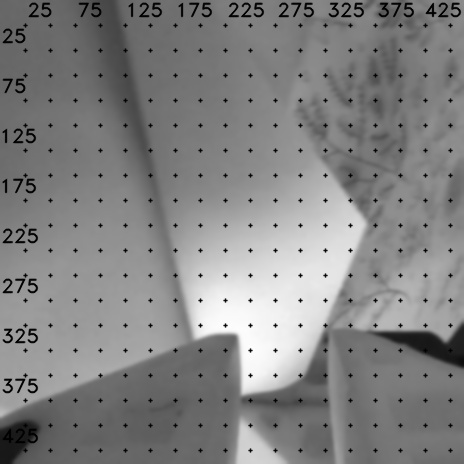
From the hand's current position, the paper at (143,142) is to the left.
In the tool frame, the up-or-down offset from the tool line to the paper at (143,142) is 0.7 inches up.
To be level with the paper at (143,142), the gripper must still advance 1.9 inches.
